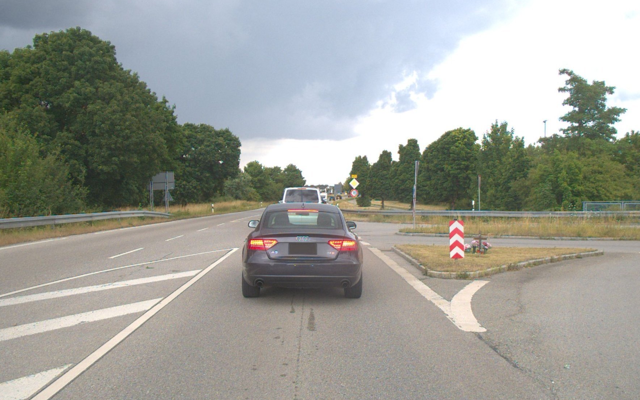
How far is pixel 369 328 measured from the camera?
6.89 meters

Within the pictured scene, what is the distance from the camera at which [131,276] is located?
36.6 ft

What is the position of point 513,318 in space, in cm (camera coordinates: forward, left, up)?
(753, -247, -144)

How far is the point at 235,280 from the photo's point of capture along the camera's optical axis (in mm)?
10807

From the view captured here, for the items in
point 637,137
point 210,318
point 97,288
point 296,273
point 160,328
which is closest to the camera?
point 160,328

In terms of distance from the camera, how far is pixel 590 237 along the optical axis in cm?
2362

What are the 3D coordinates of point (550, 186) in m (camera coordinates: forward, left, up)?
(36.76, -14.47, 0.84)

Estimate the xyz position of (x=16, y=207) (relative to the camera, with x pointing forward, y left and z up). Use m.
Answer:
(23.23, 12.06, -0.29)

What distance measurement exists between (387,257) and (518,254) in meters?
3.35

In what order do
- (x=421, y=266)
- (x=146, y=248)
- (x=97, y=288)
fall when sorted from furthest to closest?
(x=146, y=248) > (x=421, y=266) > (x=97, y=288)

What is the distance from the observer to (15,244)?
18.0 m

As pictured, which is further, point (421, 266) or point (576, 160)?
point (576, 160)

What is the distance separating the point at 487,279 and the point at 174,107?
4573 cm

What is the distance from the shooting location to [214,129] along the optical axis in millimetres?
72396

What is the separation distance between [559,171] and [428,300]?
31250mm

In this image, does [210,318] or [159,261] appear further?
[159,261]

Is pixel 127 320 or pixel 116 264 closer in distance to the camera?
pixel 127 320

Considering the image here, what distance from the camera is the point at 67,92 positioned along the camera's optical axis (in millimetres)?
41383

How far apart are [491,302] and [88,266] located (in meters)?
8.55

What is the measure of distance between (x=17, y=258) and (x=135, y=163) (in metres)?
23.5

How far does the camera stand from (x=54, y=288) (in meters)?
9.56

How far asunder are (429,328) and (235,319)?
94.9 inches

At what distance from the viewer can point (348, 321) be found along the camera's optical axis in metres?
7.49
